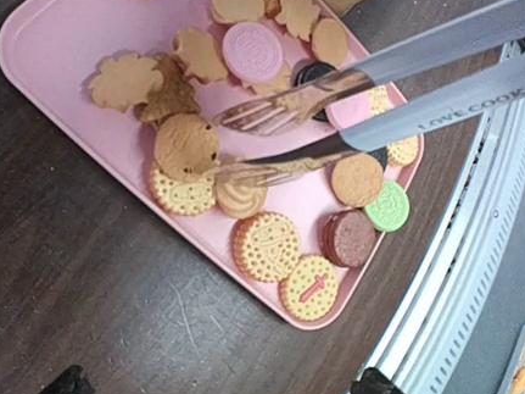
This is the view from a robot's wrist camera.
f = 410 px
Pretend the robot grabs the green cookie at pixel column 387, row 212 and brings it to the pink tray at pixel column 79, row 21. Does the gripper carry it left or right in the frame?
left
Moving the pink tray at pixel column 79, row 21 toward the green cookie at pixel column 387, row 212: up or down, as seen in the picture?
down
